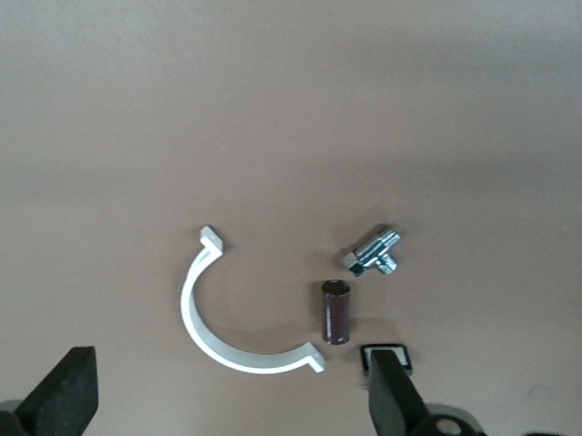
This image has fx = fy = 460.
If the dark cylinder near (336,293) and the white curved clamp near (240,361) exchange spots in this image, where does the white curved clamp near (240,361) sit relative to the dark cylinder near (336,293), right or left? right
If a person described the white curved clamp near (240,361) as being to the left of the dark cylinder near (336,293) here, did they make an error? no
